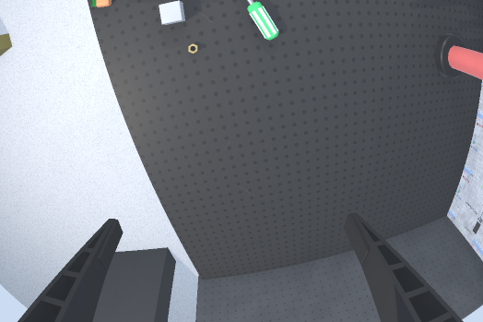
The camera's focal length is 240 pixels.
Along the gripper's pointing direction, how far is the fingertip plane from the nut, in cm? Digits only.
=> 29.1
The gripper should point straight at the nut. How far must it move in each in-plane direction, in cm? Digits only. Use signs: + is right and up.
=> -5.5, +4.7
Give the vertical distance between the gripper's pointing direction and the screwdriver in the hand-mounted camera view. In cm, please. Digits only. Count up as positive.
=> +10.4
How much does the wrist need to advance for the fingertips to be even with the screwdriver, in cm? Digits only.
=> 27.8
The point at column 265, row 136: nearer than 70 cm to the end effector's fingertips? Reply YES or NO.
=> YES
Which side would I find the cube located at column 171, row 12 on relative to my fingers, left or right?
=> left
